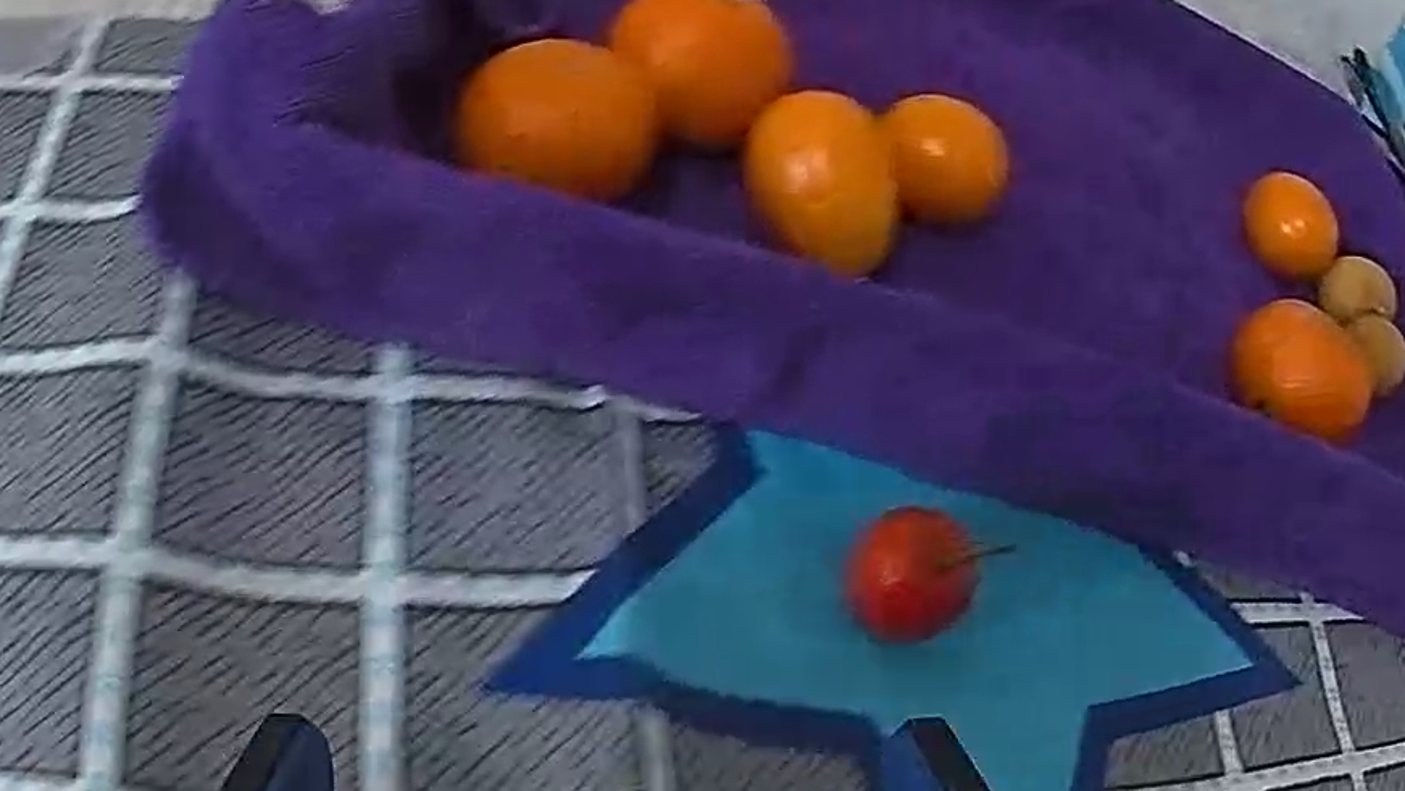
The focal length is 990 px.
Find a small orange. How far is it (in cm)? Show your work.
Position in the image: (563, 117)
Opposite edges: (463, 88), (657, 139)
Span in pixels = √((657 − 463)² + (139 − 88)²) = 201 px
Physical span ≈ 4.0 cm
Distance from the camera = focal length × physical span / span in pixels = 990 × 4.0 / 201 = 19.7 cm
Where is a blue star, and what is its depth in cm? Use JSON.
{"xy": [717, 620], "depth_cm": 16.5}
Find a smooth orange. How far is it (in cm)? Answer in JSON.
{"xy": [815, 160], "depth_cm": 19.1}
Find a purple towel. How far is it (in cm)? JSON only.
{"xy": [1039, 357], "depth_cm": 16.5}
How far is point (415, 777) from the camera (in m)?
0.141
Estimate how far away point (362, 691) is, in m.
0.146
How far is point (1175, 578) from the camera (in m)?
0.192
